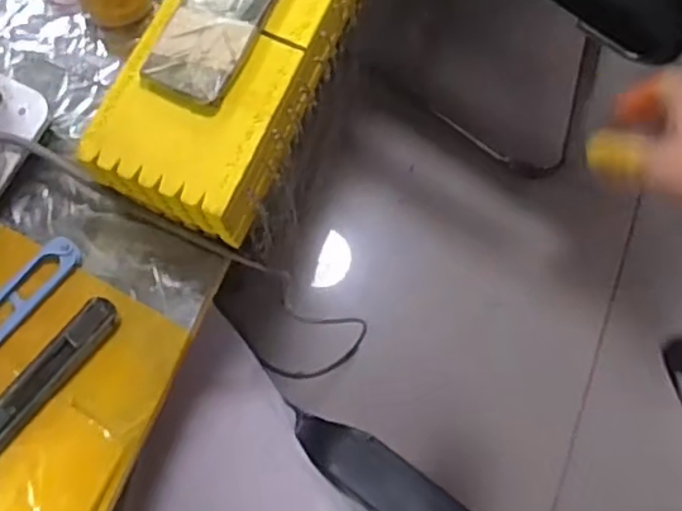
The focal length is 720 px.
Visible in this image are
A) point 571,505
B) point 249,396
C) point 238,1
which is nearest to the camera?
point 238,1

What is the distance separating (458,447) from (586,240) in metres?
0.394

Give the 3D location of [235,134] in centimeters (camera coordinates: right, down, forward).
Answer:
(-5.1, -5.8, 33.4)

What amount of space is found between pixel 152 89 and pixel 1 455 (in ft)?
0.635

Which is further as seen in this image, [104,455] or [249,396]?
[249,396]

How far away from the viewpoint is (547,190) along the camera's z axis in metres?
1.243

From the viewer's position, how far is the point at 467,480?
114.1cm

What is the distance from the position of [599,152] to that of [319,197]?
2.345 ft

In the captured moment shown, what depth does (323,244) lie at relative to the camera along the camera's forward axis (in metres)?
1.152

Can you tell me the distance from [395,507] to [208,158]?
0.297 metres

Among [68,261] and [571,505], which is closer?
[68,261]

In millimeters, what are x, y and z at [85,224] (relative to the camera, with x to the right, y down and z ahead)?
(-141, -17, 382)

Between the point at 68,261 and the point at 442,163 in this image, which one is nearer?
the point at 68,261

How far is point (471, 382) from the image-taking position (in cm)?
118.5

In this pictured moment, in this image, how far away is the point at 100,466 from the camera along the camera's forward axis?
35.4 cm

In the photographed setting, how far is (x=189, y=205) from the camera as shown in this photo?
0.323 meters

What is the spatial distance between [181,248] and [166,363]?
0.202ft

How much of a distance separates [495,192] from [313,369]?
42.5 centimetres

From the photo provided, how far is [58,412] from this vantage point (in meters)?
0.353

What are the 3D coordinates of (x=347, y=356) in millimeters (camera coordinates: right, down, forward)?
(4, 150, 1137)

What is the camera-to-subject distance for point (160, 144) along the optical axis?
0.330 metres

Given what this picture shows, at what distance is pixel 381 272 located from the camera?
1.182 m

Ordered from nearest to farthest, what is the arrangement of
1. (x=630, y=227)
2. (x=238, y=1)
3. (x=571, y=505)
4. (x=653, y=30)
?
(x=238, y=1) → (x=653, y=30) → (x=571, y=505) → (x=630, y=227)
